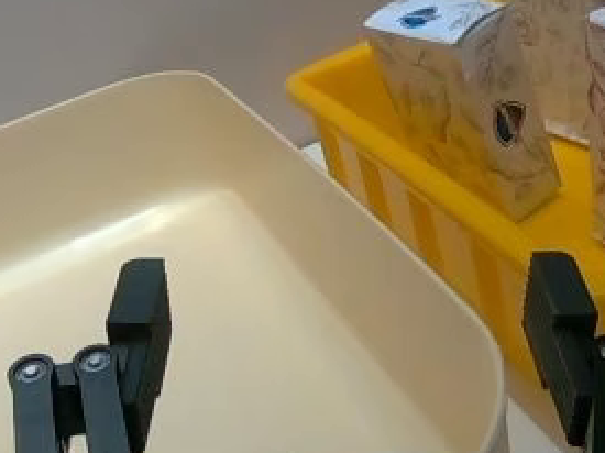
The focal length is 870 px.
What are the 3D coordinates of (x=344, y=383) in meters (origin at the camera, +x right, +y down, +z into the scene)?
(0.016, 0.060, 0.343)

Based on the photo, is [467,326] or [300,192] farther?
[300,192]

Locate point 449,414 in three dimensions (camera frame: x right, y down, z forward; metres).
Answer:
(0.047, 0.059, 0.282)

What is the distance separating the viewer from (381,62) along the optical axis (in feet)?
1.269

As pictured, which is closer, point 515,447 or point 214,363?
point 515,447

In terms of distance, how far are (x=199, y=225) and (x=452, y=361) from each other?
0.235m

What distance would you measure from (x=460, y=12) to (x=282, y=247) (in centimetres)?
13.8

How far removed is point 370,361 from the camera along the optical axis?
33.9 centimetres

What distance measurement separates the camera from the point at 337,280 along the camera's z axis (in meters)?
0.346

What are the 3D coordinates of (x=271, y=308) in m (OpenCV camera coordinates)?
(-0.014, 0.036, 0.393)

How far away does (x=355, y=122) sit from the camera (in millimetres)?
372

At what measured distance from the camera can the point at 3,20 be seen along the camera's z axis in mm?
438

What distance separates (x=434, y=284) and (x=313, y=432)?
10.4 centimetres

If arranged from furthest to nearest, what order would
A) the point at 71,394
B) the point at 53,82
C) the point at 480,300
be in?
1. the point at 53,82
2. the point at 480,300
3. the point at 71,394

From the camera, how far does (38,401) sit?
0.158 m

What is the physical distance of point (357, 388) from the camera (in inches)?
13.29

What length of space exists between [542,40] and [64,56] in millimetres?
249

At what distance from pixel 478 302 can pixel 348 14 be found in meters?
0.243

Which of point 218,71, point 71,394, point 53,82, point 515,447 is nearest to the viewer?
point 71,394

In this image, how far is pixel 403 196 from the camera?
0.347 metres

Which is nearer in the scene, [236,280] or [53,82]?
[236,280]

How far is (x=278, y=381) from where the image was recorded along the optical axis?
35.5 centimetres

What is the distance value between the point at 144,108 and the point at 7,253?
10.7 cm
